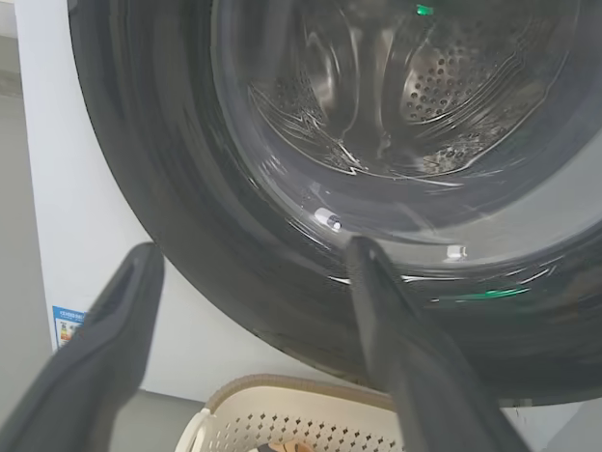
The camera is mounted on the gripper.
What's the distance from my viewpoint to the point at [581, 145]?
=> 39.4 centimetres
Between the point at [469, 121] and the point at [6, 156], which is further from where the shot was taken?
=> The point at [6, 156]
What distance separates the point at [253, 24] from the camera?
=> 35.3 centimetres
